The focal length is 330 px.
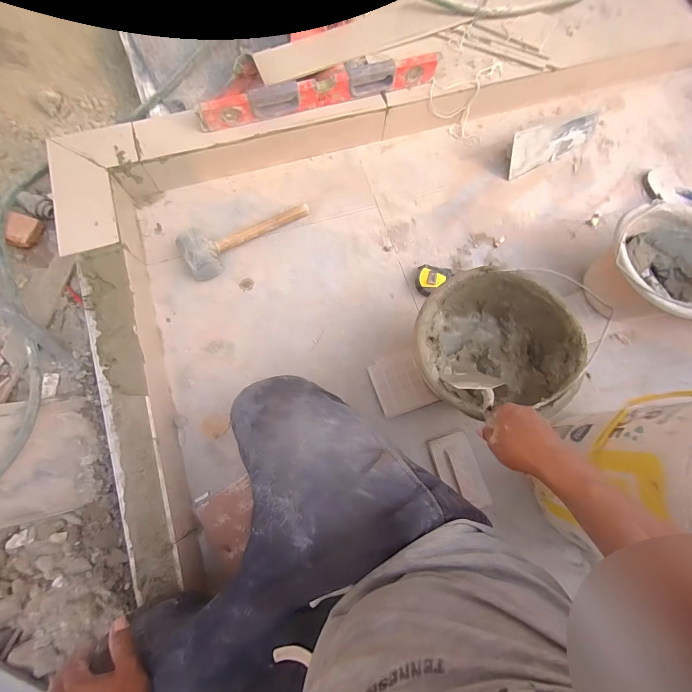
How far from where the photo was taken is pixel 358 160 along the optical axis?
2.871 feet

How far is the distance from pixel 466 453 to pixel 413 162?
0.732 metres

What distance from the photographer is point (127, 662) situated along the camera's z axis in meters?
0.390

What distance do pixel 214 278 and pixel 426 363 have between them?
528 millimetres

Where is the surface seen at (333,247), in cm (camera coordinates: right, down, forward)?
(-3.0, -24.0, 81.1)

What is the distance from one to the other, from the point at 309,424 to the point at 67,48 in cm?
122.2

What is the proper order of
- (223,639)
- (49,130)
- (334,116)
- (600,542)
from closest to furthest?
(600,542) < (223,639) < (334,116) < (49,130)

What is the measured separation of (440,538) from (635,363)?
694 millimetres

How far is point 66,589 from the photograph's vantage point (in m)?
0.650

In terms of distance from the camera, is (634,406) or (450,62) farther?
(450,62)

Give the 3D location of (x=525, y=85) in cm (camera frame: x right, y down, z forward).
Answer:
(46.0, -66.8, 85.5)

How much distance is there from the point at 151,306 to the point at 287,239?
33.9 cm

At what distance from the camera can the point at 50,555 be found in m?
0.673

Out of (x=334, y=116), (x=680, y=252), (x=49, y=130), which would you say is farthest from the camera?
(x=49, y=130)

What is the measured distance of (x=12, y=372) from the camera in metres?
0.756

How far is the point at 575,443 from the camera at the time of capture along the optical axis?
611mm

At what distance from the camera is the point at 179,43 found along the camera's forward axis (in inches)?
33.58

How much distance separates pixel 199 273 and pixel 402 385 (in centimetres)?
50.8

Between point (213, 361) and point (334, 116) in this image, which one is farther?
point (334, 116)

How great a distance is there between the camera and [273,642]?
37.5 centimetres

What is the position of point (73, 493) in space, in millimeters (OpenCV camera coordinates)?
(-587, 319, 719)

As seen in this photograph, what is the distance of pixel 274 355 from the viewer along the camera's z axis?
29.42 inches

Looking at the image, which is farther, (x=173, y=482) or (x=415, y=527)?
(x=173, y=482)
